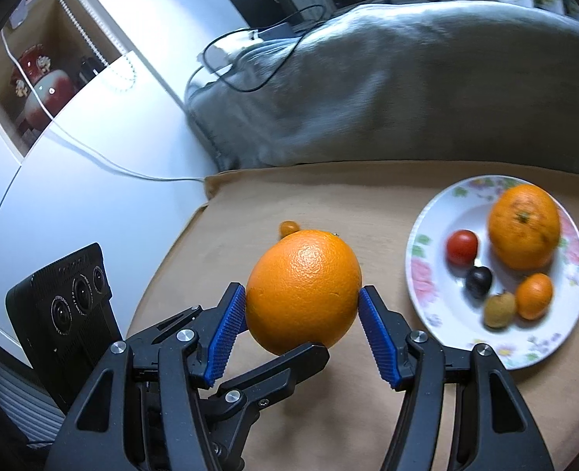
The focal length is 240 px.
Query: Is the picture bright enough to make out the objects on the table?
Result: Yes, the scene is lit well enough to see them clearly.
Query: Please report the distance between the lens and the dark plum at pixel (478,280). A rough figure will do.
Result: approx. 14 centimetres
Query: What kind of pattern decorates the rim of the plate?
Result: It has a floral pattern with pink flowers and green leaves.
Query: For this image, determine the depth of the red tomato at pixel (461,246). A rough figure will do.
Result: approx. 16 centimetres
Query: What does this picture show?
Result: A black gripper with blue pads holds an orange fruit above a table, next to a plate of assorted fruits.
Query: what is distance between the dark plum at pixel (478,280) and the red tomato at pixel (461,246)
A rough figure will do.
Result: approx. 3 centimetres
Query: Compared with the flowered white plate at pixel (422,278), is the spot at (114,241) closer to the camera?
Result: no
